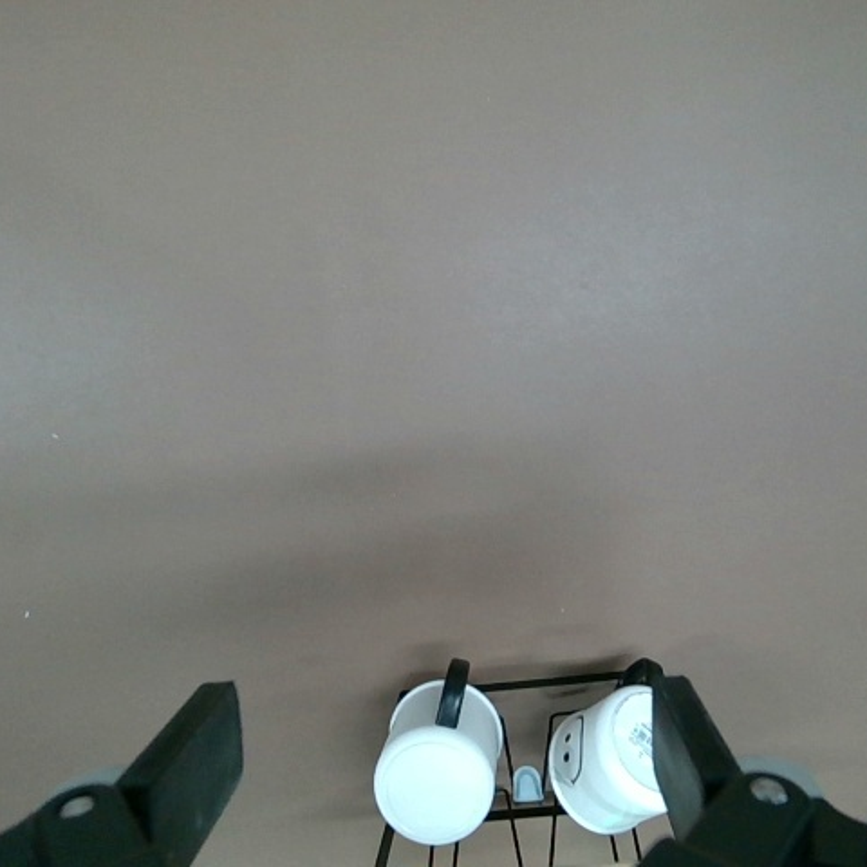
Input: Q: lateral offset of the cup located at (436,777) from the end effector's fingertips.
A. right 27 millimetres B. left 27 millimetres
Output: B. left 27 millimetres
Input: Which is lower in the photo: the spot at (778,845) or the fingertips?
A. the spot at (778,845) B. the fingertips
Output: A. the spot at (778,845)
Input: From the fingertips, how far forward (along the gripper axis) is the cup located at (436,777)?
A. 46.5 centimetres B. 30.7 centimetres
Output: B. 30.7 centimetres
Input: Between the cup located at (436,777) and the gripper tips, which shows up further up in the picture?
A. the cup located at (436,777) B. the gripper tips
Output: B. the gripper tips
